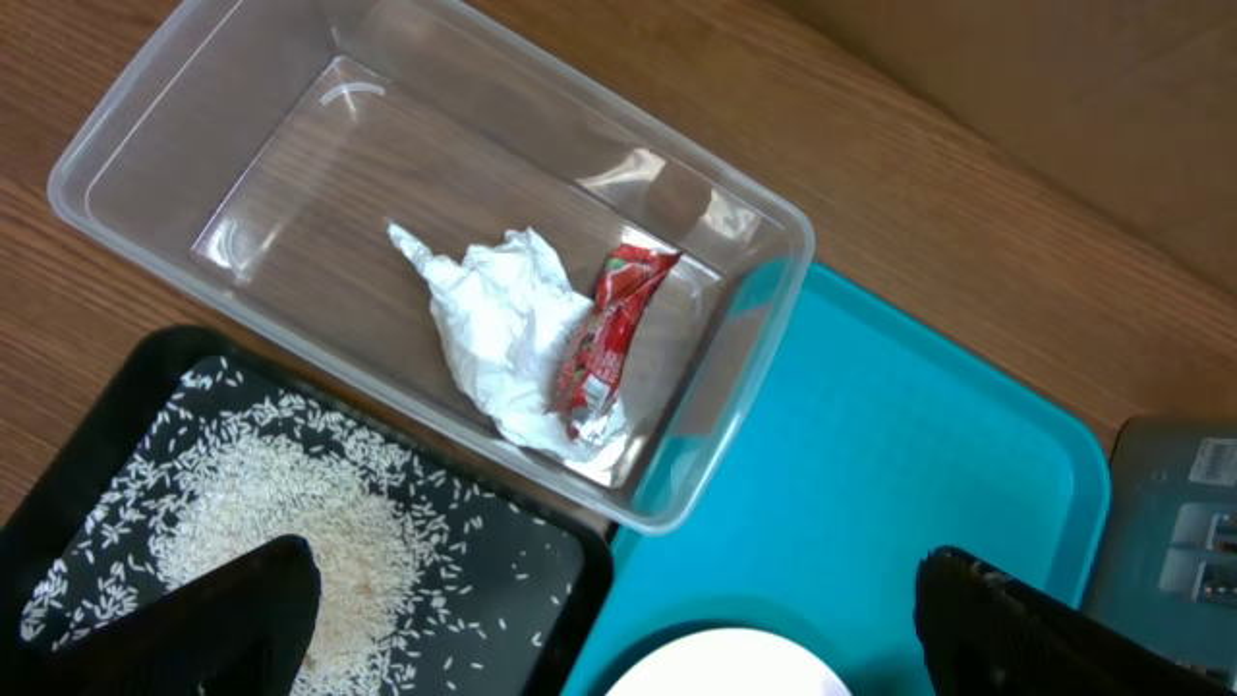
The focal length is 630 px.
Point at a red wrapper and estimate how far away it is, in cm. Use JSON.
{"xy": [638, 267], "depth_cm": 39.2}
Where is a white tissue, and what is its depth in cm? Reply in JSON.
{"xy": [509, 310], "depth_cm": 34.6}
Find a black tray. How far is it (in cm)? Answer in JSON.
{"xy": [41, 534], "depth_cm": 31.5}
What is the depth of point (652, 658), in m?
0.370
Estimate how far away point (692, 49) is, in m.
0.447
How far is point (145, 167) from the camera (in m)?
0.297
